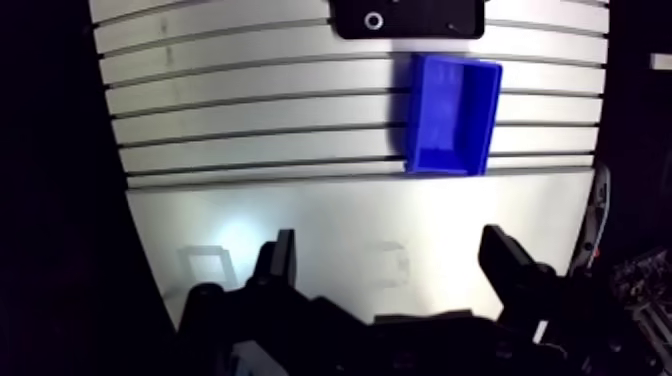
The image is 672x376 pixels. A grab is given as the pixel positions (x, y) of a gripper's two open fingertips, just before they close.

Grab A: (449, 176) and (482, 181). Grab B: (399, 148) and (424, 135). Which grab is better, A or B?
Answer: B

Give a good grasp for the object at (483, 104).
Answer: [[463, 118], [501, 117]]

